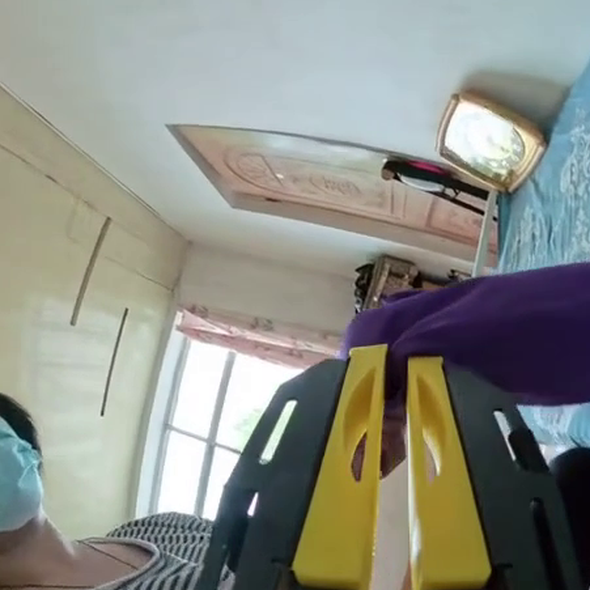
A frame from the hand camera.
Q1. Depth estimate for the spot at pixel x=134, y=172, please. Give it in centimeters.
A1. Depth: 292 cm.

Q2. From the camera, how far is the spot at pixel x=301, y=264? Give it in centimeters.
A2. Around 400 cm.

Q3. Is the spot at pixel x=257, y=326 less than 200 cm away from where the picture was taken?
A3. No.

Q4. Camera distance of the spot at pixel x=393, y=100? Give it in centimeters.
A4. 138 cm or so.

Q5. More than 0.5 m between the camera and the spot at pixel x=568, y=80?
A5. Yes.

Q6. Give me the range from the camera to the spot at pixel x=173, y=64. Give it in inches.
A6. Roughly 60 in.

